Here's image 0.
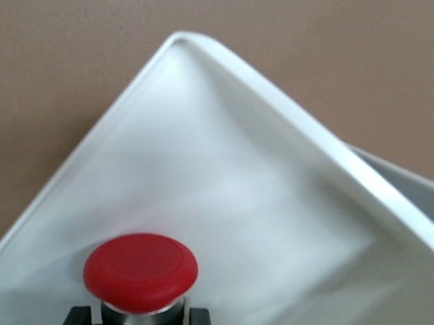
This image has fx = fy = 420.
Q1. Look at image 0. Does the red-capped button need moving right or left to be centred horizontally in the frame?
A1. right

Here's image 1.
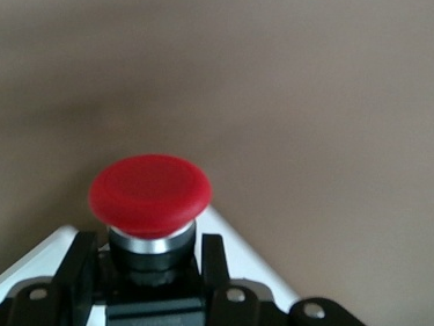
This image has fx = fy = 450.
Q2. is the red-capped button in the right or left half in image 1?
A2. left

